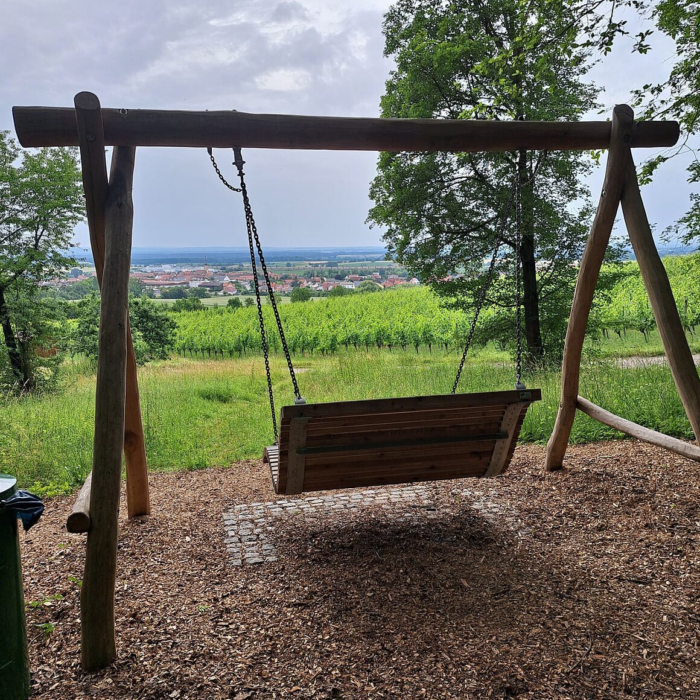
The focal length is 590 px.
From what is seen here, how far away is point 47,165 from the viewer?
1159cm

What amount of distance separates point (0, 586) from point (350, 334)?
14825mm

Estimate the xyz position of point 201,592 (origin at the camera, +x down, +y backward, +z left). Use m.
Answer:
(1.23, -2.98, 0.75)

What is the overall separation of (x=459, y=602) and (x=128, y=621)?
156 cm

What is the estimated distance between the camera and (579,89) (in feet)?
29.3

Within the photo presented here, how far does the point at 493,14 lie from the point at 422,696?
9.30m

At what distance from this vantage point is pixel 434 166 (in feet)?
29.3

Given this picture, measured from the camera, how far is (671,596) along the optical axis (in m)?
2.88

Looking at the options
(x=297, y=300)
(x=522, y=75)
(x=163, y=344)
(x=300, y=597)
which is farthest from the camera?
(x=297, y=300)

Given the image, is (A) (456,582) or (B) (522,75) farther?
(B) (522,75)

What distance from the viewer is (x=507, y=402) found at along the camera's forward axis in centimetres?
319

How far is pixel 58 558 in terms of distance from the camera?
3.43 meters

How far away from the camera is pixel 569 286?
9734 mm

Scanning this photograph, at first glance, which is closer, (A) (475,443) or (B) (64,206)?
(A) (475,443)

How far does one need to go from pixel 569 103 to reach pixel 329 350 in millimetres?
9377

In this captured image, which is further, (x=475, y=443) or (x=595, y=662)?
(x=475, y=443)

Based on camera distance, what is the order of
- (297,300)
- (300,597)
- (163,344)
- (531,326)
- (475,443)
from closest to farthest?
(300,597), (475,443), (531,326), (163,344), (297,300)

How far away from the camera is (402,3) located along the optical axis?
916 cm

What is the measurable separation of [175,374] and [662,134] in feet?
33.8

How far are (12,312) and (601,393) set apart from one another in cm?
1046

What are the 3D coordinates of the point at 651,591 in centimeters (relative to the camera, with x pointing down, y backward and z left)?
(121, -293, -150)

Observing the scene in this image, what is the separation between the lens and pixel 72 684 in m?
2.32

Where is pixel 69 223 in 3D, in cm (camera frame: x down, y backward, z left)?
(-255, -1187, 566)
